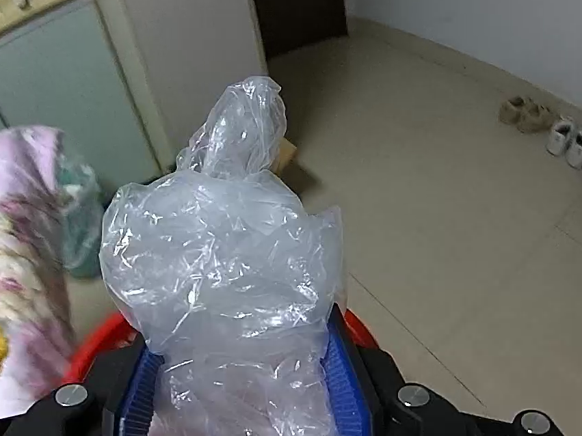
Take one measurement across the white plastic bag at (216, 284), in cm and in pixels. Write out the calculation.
Real size: about 6.2 cm
Endpoints: (116, 302), (342, 262)
Size in the image = sqrt((342 - 116)^2 + (302 - 262)^2) = 230 px
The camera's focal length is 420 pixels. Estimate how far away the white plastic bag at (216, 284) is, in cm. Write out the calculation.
Depth = focal length * real size / size in the image = 420 * 6.2 / 230 = 11.3 cm
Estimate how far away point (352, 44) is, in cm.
206.9
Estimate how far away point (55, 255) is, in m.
0.401
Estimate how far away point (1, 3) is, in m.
1.168
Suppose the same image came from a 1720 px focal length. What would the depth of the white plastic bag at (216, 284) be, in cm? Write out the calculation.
Depth = focal length * real size / size in the image = 1720 * 6.2 / 230 = 46.4 cm
